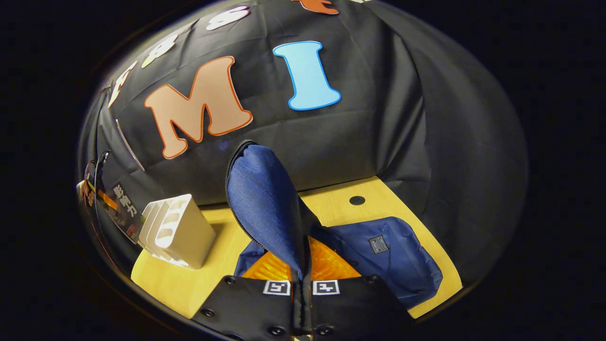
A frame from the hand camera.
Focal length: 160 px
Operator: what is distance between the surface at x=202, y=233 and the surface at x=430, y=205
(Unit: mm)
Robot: About 1060 mm apart.
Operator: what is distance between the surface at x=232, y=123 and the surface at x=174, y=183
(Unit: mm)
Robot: About 421 mm apart.
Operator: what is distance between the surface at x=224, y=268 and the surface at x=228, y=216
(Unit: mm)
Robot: About 295 mm apart.
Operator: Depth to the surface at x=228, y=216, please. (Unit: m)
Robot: The depth is 0.624 m.
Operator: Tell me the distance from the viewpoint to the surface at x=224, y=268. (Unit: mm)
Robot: 376 mm or so.
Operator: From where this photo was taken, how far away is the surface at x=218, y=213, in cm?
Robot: It's 65.2 cm away.
